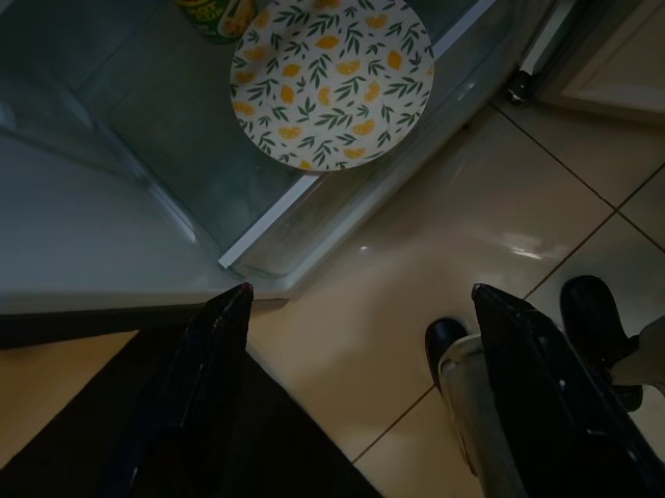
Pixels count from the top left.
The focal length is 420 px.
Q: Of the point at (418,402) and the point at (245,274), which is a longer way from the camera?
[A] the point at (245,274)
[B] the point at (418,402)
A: [B]
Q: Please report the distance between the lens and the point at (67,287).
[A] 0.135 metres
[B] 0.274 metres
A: [A]
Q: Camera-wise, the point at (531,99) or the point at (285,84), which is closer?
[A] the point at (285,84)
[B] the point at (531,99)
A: [A]
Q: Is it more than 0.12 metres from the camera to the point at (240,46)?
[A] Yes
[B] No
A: [A]
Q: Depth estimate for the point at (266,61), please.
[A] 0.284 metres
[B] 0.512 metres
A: [A]
